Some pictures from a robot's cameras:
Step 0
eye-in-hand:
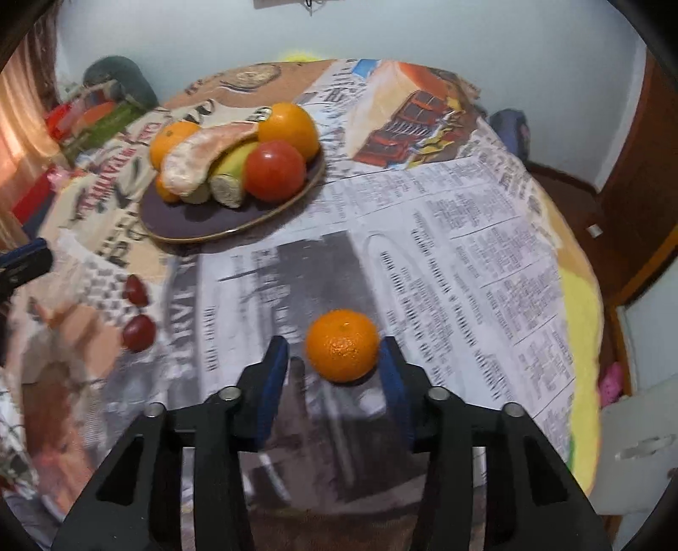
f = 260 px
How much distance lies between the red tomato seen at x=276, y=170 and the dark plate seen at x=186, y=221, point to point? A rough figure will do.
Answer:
Estimated: 10 cm.
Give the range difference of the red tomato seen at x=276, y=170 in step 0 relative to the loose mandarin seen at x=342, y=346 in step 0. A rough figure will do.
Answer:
by 6 cm
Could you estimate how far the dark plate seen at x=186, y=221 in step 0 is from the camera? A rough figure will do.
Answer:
It's 20 cm away.
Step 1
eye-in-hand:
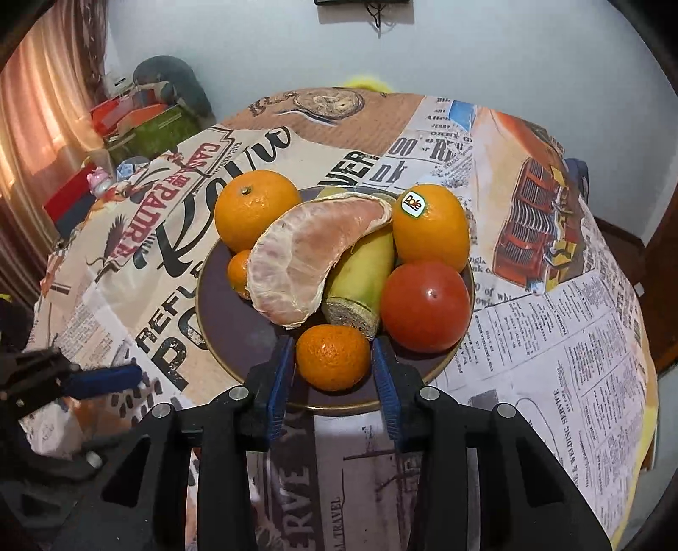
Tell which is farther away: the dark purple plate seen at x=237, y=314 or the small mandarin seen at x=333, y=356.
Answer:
Probably the dark purple plate.
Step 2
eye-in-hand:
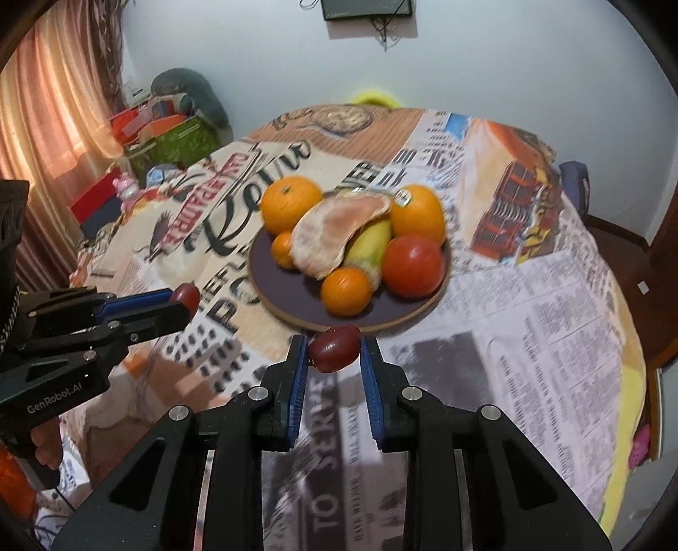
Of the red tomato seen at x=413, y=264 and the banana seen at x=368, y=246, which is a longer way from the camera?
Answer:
The banana is the more distant one.
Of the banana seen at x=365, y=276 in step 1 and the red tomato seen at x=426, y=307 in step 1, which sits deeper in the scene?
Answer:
The banana.
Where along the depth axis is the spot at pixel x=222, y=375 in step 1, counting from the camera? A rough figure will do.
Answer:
The camera is 15 cm from the spot at pixel x=222, y=375 in step 1.
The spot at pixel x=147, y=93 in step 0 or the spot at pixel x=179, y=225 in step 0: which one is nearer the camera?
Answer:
Going with the spot at pixel x=179, y=225 in step 0.
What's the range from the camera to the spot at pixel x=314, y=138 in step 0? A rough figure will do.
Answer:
Close to 21 cm.
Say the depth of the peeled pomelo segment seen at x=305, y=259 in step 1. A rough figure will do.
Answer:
Around 14 cm.
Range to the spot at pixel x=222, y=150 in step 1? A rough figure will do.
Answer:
Depth: 35 cm.
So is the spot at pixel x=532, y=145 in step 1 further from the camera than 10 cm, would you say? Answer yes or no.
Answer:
yes
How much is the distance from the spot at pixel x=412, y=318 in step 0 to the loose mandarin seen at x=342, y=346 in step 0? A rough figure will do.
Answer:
Around 5 cm, point to point.
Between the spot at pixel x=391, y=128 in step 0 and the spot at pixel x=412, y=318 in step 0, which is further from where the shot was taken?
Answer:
The spot at pixel x=391, y=128 in step 0 is the more distant one.
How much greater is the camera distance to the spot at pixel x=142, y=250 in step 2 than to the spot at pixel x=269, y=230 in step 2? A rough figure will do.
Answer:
Approximately 6 cm.
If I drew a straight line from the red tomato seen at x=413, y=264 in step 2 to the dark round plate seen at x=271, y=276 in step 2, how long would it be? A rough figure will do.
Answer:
About 13 cm, straight-line.
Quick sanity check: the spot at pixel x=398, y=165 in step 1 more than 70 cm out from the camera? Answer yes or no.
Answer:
no
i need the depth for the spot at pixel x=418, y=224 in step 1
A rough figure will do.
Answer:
Estimated at 14 cm.
